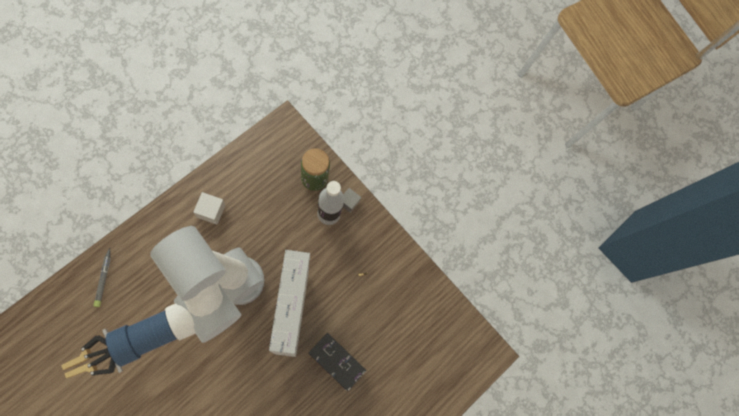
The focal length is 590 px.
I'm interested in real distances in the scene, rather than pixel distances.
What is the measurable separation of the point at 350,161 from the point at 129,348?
1.495 metres

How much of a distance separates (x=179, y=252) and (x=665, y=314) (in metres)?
2.152

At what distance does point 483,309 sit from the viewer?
2.368 meters

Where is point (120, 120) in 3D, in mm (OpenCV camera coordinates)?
(-1012, -356, 2404)

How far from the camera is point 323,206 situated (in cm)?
140.0

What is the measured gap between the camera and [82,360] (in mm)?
1098

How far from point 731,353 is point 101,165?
2.660 metres

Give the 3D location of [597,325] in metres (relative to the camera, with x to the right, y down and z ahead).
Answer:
(0.925, 0.477, 2.403)

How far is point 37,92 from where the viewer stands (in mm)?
2397

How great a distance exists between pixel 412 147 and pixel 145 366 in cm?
146.9

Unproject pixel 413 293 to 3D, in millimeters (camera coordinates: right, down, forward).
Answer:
(113, 218, 1515)

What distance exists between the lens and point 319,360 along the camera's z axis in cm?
137.5

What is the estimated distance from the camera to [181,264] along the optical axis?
982 mm

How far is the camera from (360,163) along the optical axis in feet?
8.106

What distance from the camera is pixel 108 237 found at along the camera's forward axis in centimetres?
146.6

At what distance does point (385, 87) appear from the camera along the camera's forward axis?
257.5cm

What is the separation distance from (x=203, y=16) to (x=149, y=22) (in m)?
0.225

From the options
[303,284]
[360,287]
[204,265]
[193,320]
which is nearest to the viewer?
[204,265]

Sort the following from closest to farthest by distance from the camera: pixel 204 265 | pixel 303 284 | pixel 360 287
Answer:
pixel 204 265
pixel 303 284
pixel 360 287

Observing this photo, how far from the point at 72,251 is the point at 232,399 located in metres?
1.203

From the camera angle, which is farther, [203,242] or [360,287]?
[360,287]

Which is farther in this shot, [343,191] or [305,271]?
[343,191]
